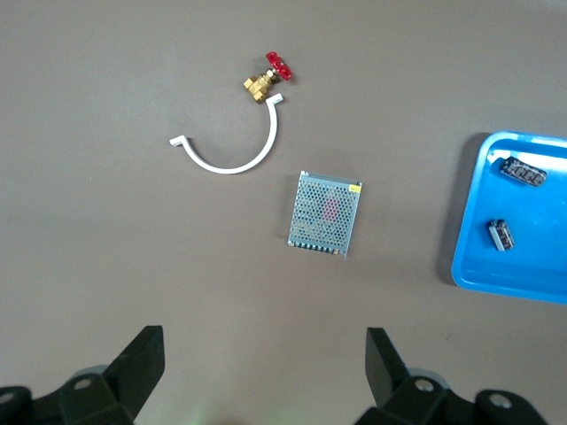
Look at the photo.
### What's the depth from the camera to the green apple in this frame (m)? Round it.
green apple not visible

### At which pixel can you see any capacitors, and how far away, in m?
(524, 171), 0.54 m

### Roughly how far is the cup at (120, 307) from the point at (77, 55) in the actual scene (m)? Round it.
no cup visible

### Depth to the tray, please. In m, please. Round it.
roughly 0.60 m

